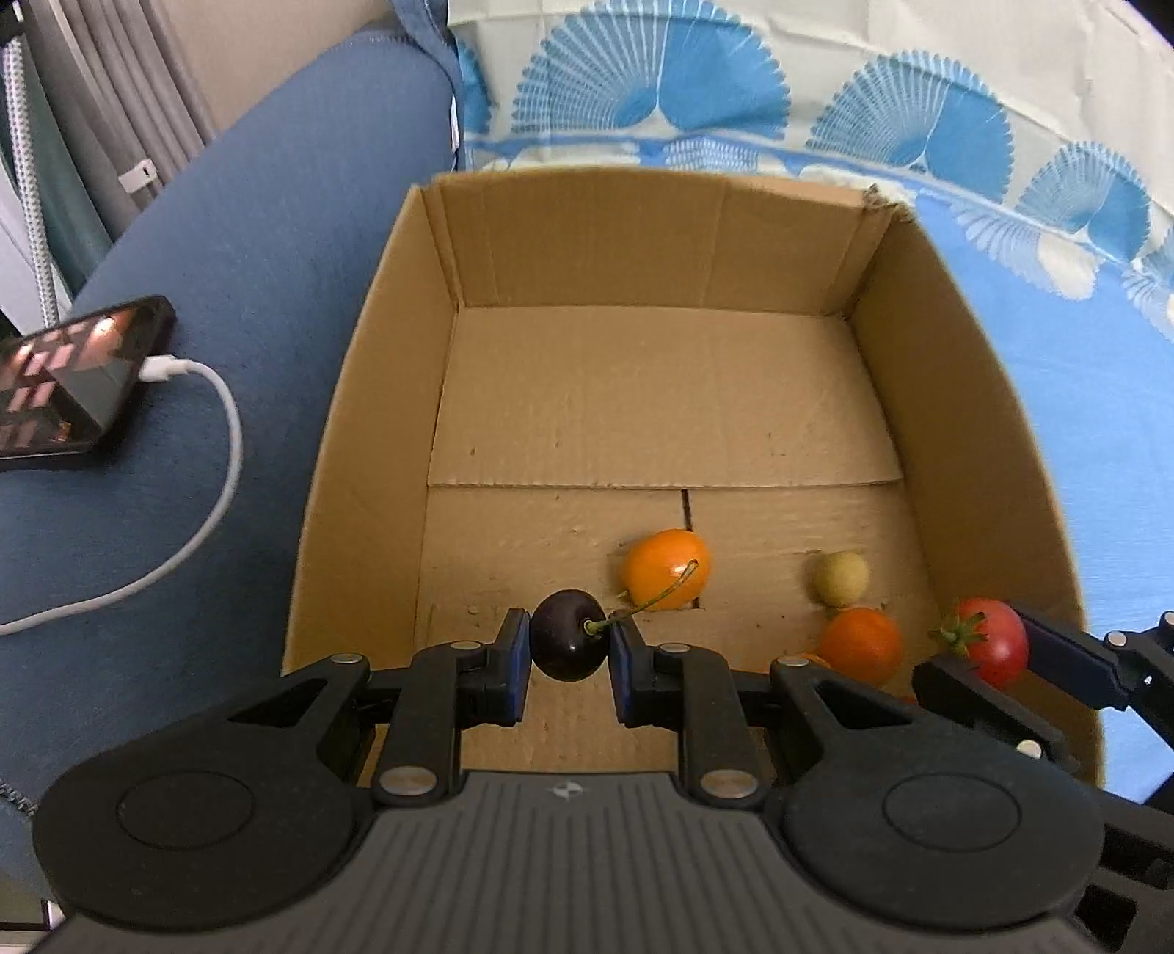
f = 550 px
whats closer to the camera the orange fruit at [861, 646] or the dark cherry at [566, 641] The dark cherry.
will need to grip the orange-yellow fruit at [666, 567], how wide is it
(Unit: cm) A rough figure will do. 4 cm.
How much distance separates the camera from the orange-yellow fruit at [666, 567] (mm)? 234 mm.
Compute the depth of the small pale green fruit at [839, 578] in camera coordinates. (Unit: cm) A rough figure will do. 23 cm.
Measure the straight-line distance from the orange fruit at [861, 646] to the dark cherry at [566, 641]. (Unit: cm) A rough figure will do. 15 cm.
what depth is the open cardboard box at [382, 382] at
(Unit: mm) 222 mm.
